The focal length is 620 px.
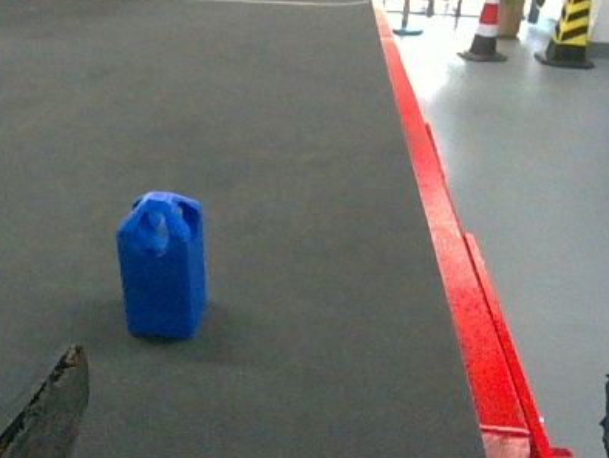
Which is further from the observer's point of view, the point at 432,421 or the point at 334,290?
the point at 334,290

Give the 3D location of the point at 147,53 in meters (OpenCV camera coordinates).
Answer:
(-0.262, -0.293, 1.013)

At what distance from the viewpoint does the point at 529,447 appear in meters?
0.361

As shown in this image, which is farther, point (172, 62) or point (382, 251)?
point (172, 62)

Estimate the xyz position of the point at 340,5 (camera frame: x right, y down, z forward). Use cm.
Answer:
(8.4, -51.9, 141.7)

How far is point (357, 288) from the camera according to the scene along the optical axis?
1.565 feet

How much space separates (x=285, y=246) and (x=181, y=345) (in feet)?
0.475

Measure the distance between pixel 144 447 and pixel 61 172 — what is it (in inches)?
14.90

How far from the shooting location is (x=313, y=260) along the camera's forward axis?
50.9cm

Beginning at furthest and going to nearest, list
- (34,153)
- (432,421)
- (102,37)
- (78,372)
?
1. (102,37)
2. (34,153)
3. (432,421)
4. (78,372)

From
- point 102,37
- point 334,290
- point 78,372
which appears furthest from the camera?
point 102,37

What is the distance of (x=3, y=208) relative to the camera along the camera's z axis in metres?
0.562

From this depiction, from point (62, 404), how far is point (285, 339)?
33.5cm

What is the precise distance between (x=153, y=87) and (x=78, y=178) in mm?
296

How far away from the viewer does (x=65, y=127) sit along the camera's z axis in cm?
73.8

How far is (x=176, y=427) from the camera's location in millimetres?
353

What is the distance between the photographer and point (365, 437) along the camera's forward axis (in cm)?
35.6

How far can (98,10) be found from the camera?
1.260 metres

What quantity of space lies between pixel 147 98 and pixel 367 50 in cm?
43.3

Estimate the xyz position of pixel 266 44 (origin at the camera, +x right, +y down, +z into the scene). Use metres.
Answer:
(-0.068, -0.330, 1.089)

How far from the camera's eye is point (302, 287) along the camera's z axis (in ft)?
1.558

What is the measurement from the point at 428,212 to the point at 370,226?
7.4cm

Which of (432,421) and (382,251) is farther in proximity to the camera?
(382,251)
